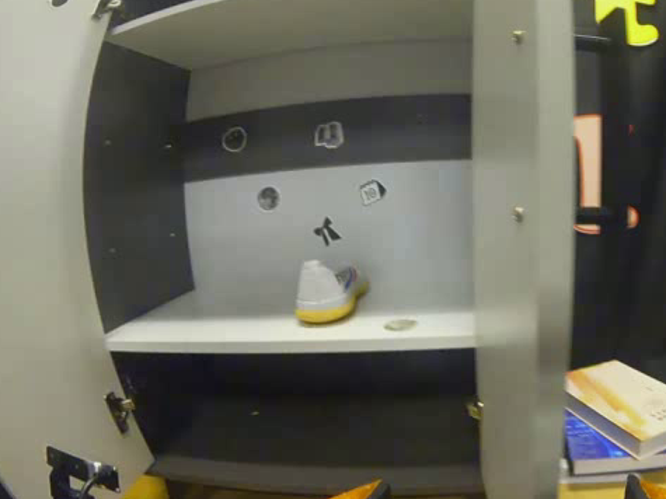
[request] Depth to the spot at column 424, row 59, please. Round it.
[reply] 0.66 meters.
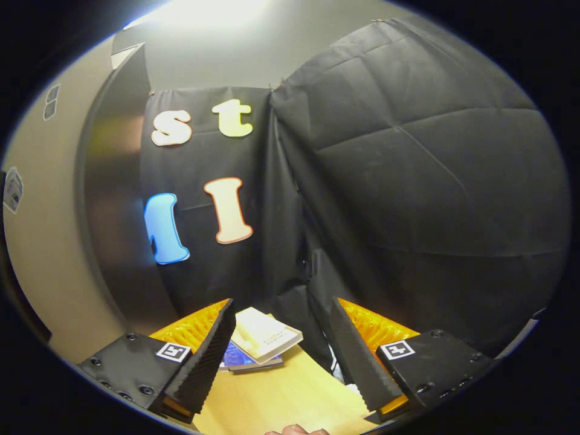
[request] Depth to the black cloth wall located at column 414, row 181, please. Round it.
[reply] 0.41 meters.
